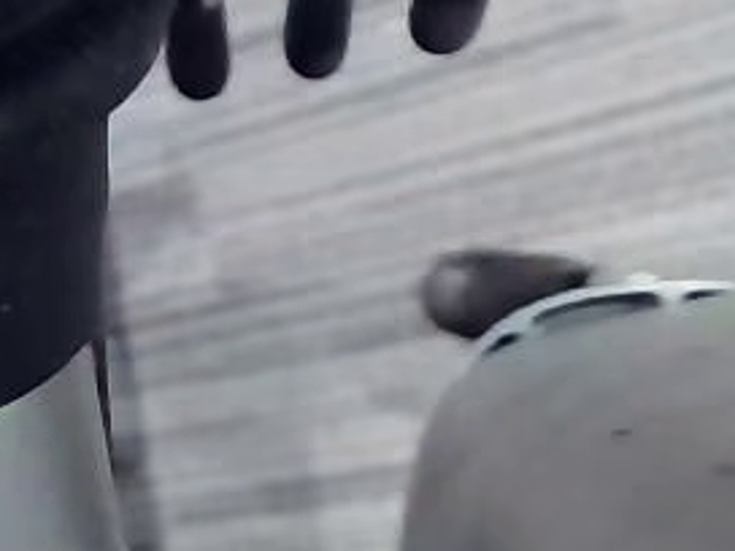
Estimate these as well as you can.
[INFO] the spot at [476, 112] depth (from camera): 62.8 cm.
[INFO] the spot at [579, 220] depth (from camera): 60.4 cm.
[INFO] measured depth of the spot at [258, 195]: 68.0 cm.
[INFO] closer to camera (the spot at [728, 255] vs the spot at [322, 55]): The spot at [322, 55].
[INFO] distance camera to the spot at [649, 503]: 12.5 cm.
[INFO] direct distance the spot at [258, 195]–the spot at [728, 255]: 35.2 cm.
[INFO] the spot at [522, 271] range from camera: 59.9 cm.
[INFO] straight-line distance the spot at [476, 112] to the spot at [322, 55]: 47.5 cm.
